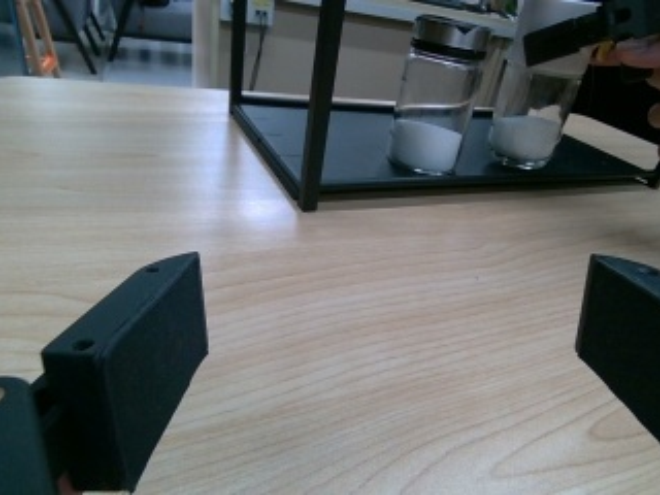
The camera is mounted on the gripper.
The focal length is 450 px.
The point at (137, 71): less than 200 centimetres from camera?
nope
The point at (500, 48): less than 300 centimetres from camera?
yep
The point at (339, 407): less than 40 centimetres from camera?
yep
